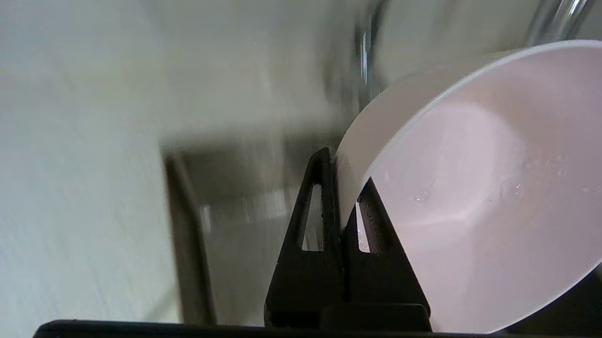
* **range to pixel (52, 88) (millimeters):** 394
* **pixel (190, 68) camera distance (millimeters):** 442
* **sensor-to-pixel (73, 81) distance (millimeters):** 400
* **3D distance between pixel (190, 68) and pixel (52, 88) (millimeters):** 174
